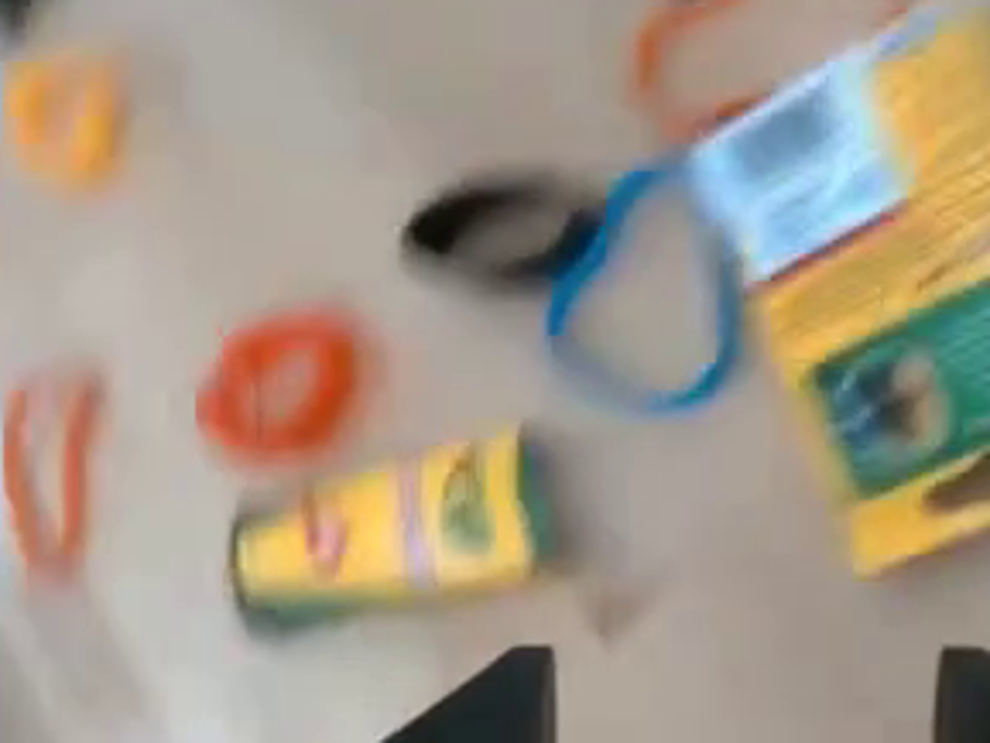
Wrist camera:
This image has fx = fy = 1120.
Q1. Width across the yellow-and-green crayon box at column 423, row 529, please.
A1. 1.4 in

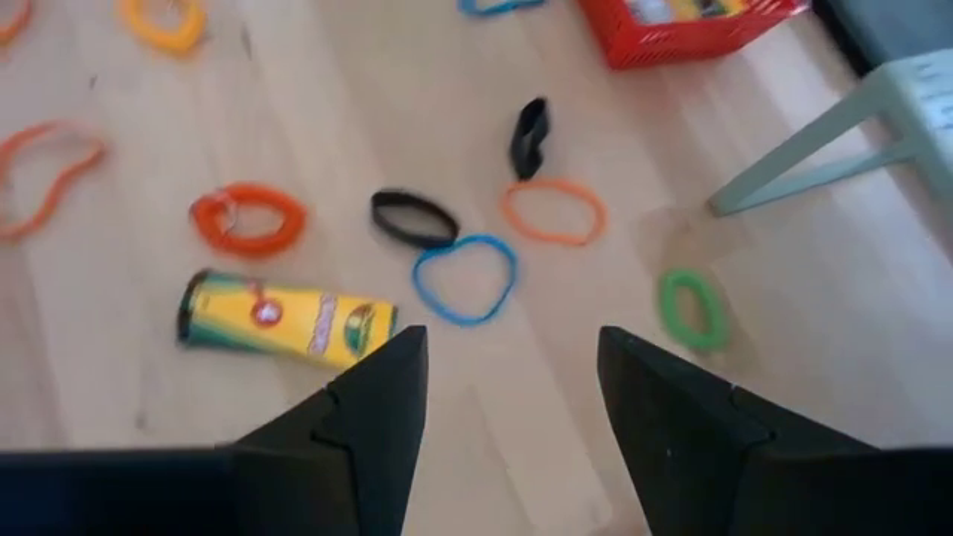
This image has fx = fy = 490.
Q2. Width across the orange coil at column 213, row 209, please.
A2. 2.3 in

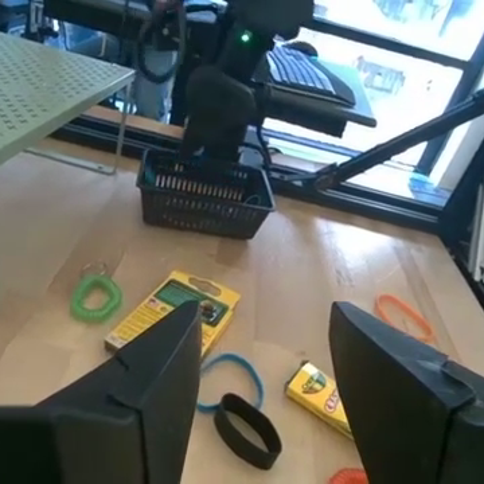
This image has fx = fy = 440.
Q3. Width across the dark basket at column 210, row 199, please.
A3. 6.1 in

